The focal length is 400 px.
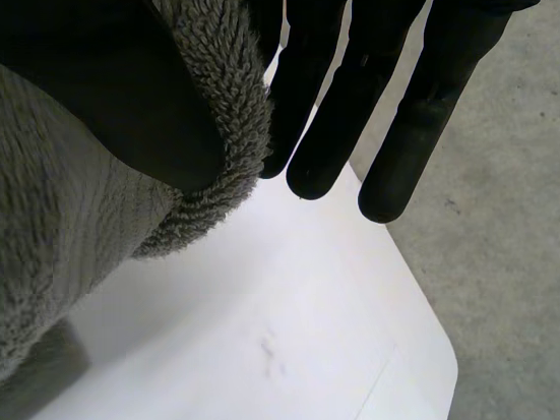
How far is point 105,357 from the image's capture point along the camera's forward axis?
243 millimetres

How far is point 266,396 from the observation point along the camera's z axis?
12.72 inches

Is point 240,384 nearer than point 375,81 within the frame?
No

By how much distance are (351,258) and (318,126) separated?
41.3 centimetres

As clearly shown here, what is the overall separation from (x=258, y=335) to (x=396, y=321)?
0.271 meters

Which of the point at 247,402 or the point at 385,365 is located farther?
the point at 385,365

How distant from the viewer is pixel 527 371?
0.617m

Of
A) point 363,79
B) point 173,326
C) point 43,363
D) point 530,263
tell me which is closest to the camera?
point 363,79

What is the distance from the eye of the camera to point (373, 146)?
65.5 centimetres

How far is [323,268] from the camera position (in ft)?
1.534

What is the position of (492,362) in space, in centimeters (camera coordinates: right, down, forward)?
(33.3, 23.9, 64.0)

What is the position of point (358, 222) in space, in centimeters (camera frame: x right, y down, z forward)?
(11.6, 1.8, 60.2)

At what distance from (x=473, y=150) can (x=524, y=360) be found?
327 mm

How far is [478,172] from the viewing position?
0.587 meters

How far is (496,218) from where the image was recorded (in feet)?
1.934

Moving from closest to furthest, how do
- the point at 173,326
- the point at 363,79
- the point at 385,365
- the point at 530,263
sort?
the point at 363,79
the point at 173,326
the point at 385,365
the point at 530,263

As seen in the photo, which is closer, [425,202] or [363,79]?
[363,79]

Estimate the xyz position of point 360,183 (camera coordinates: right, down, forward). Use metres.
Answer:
(0.133, -0.044, 0.675)

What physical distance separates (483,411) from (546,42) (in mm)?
561

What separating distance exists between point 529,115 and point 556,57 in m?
0.073

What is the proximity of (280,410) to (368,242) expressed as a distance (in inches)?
12.52

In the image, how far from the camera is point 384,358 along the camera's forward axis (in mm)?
479

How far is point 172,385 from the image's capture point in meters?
0.267
